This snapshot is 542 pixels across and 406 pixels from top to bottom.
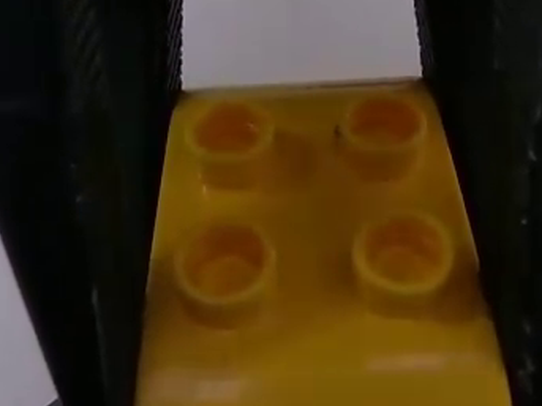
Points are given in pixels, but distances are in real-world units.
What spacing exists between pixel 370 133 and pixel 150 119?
0.087ft

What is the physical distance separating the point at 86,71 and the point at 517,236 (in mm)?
38

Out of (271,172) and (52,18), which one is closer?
(52,18)

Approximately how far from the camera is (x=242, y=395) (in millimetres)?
58

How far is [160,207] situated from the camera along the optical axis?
0.230 feet

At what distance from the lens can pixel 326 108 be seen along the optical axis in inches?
2.94

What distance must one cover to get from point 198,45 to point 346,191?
12.5cm

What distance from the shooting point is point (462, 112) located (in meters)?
0.072

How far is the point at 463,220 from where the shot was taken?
0.065 metres

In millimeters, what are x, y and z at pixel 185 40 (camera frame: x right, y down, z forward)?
(-25, -48, 184)

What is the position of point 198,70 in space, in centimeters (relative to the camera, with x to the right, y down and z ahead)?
(-2.0, -3.7, 17.4)

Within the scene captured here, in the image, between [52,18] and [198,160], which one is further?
[198,160]

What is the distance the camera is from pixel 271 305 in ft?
0.203

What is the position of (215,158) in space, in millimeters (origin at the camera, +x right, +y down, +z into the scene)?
(-6, -5, 69)

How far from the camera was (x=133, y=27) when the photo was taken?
0.076m

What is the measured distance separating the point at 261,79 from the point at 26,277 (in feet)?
0.413

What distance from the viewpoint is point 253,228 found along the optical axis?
63 mm

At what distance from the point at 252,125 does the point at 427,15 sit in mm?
28

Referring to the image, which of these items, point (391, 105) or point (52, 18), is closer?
point (52, 18)

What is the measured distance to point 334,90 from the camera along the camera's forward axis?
76mm
